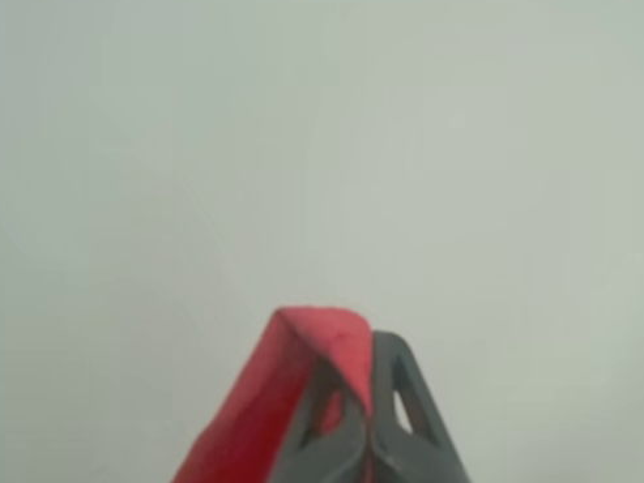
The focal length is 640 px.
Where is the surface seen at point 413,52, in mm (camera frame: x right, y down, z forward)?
(52, -104, 368)

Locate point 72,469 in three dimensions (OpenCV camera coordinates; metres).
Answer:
(-0.159, 0.145, 0.389)

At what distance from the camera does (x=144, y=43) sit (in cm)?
31.0

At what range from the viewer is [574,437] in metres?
0.620

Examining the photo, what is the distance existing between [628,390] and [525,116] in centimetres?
36.0

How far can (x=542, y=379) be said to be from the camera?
55.5 cm

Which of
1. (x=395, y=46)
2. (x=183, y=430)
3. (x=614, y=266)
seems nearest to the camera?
(x=395, y=46)

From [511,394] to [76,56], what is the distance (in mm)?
431

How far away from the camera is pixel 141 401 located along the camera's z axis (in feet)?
1.280

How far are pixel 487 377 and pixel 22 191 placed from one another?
0.379 meters

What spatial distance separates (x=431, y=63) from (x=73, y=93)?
0.635 ft

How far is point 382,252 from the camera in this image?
1.373 ft

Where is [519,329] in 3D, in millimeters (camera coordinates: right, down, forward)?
(163, 73, 510)

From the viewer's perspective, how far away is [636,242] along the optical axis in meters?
0.521

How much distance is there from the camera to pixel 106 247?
1.120 ft

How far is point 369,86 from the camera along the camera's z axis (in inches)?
14.41

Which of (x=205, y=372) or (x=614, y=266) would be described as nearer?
(x=205, y=372)

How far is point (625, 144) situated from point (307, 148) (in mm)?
250

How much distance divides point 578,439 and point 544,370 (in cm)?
13.7

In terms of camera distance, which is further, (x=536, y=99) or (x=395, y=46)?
(x=536, y=99)

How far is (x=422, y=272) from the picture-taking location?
441 millimetres

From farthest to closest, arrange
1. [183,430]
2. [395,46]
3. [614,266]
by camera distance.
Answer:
1. [614,266]
2. [183,430]
3. [395,46]

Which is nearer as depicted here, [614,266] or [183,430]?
[183,430]
